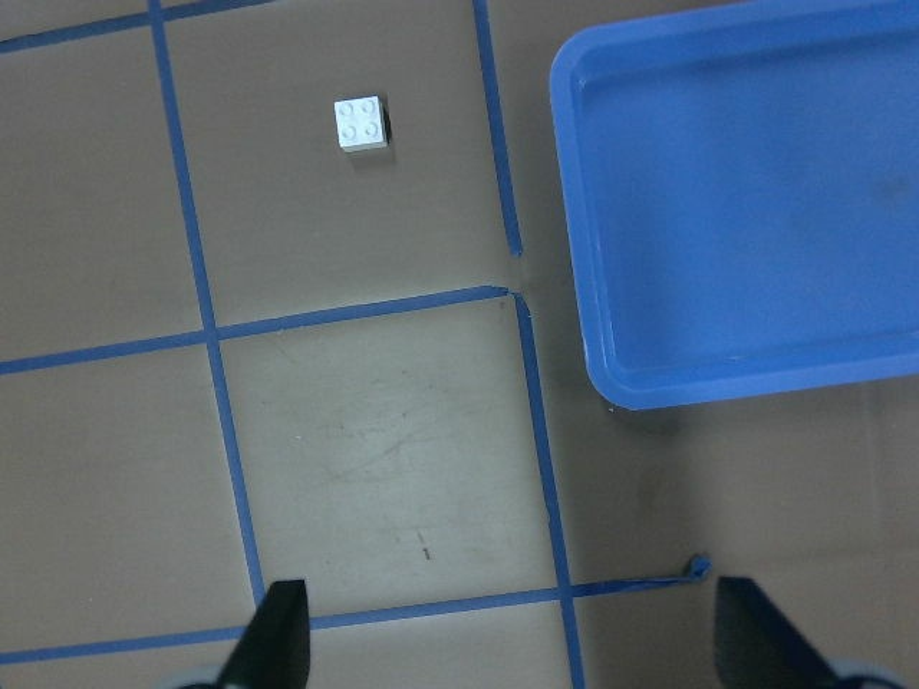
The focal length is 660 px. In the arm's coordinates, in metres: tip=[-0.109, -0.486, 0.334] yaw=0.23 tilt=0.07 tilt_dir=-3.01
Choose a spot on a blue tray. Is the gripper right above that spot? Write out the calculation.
Blue tray: at (738, 139)
Where the gripper would land: (510, 377)
Error right in the picture ≈ 0.165 m
Error up in the picture ≈ 0.173 m
Picture right, in the arm's axes = (cos(yaw), sin(yaw)) = (cos(0.23), sin(0.23)) = (0.974, 0.228)
Picture up, in the arm's axes = (-sin(yaw), cos(yaw)) = (-0.228, 0.974)
Move = error right × picture right + error up × picture up = 0.165 × (0.974, 0.228) + 0.173 × (-0.228, 0.974) = (0.121, 0.206) m
New position = tip + move = (-0.109, -0.486) + (0.121, 0.206) = (0.012, -0.280) m
Length of the move = √(0.121² + 0.206²) = 0.239 m
Lined up (within 0.02 m)? 0.239 ≥ 0.02, so no
